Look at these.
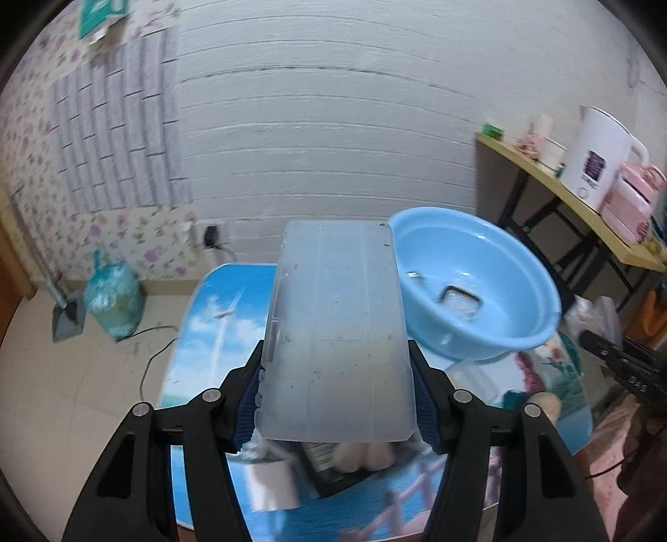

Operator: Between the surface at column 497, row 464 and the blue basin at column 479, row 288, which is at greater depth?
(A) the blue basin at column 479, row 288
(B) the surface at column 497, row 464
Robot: (A) the blue basin at column 479, row 288
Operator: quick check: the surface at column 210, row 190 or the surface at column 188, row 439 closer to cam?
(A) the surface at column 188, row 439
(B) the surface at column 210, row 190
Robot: (A) the surface at column 188, row 439
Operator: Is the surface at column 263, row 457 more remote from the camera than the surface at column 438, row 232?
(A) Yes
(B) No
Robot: (B) No
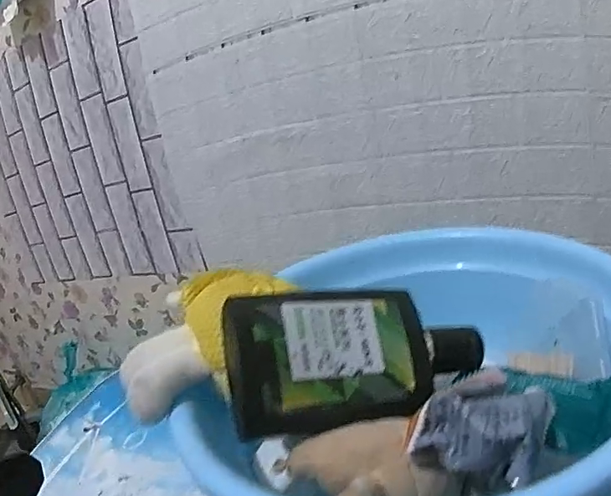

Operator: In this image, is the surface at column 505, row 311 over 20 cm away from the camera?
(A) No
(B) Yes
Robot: (B) Yes
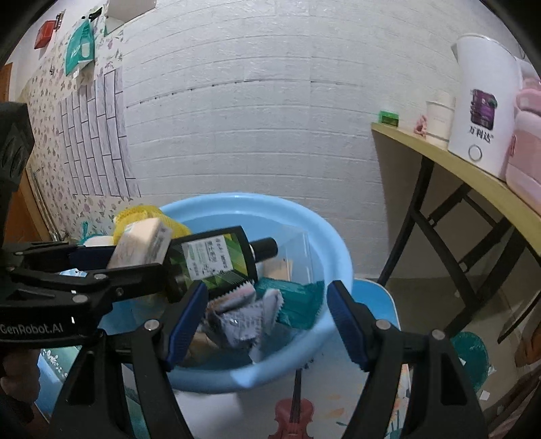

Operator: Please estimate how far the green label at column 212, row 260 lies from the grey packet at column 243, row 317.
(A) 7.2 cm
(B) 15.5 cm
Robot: (A) 7.2 cm
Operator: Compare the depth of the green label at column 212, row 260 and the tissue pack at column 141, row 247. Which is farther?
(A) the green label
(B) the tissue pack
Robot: (A) the green label
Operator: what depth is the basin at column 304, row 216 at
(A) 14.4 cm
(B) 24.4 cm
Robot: (B) 24.4 cm
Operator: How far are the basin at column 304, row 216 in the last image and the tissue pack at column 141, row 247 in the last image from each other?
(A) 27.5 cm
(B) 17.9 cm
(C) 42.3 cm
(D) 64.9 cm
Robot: (B) 17.9 cm
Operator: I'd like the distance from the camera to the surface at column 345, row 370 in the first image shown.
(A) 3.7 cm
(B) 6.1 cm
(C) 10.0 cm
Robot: (C) 10.0 cm
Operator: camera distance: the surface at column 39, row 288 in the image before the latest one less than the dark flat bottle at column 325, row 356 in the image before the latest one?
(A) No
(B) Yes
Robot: (A) No
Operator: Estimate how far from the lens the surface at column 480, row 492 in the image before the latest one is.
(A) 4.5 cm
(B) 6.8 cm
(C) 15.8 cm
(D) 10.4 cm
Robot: (C) 15.8 cm
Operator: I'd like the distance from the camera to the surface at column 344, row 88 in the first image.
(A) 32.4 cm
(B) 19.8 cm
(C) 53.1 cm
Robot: (C) 53.1 cm
